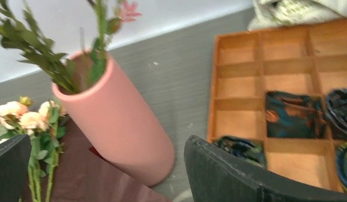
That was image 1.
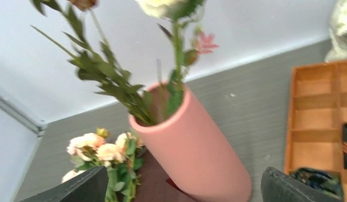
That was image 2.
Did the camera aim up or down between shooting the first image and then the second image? Up.
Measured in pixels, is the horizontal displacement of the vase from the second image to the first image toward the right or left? Left.
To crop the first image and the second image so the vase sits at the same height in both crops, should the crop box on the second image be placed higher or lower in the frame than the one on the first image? Lower.
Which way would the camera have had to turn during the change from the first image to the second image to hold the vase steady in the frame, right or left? Right.
